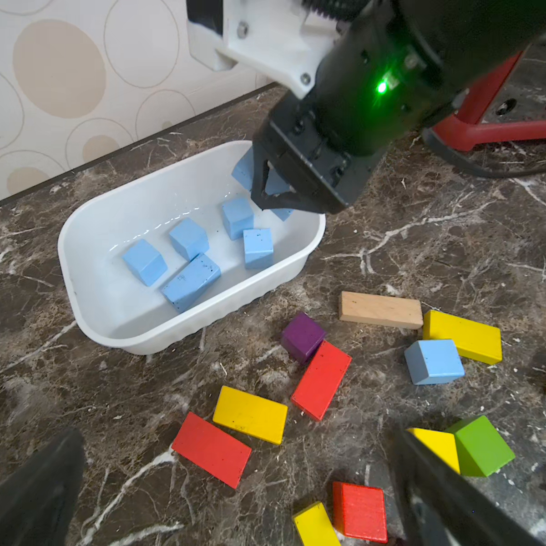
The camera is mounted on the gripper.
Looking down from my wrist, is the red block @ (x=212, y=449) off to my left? Yes
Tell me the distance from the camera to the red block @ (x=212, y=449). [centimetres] About 24.8cm
